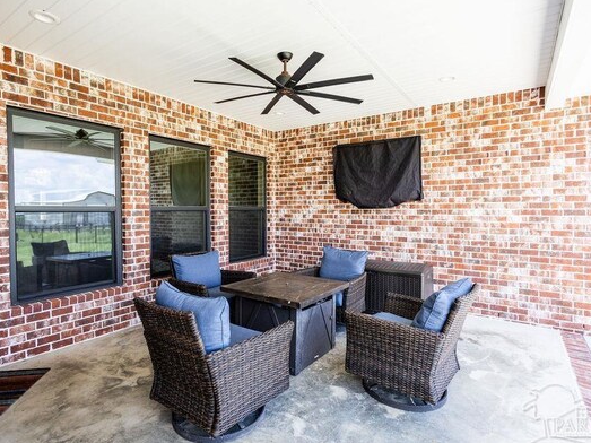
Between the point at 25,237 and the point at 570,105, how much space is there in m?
5.84

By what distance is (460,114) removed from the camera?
460 centimetres

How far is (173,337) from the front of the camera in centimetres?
209

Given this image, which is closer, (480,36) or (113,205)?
(480,36)

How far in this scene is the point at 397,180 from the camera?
16.5ft

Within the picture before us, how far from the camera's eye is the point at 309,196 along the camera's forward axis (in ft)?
19.4

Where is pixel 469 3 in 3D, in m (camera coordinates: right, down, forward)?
(1.20, -1.50, 2.47)

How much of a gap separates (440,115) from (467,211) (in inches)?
51.6

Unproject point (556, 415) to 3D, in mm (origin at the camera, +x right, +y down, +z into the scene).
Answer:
(1758, 1307, 2452)

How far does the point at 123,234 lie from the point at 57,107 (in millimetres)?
1441

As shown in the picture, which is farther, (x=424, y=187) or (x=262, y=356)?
(x=424, y=187)

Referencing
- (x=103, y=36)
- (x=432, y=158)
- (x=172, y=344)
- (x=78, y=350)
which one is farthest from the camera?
(x=432, y=158)

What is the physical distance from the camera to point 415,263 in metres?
4.75

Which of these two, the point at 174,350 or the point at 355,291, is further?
the point at 355,291

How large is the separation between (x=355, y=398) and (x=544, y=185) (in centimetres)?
333

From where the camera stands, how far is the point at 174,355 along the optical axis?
2151 millimetres

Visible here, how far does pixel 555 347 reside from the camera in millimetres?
3593

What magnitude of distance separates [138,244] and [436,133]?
4.04 metres

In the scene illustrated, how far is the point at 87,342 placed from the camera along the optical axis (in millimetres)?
3607

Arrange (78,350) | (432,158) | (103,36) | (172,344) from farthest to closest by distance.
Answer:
(432,158) > (78,350) > (103,36) > (172,344)

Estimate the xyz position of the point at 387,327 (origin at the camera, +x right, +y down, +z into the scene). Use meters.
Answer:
(0.65, 0.75, 2.55)

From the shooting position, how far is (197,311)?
6.93 feet

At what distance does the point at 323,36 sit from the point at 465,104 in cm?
254
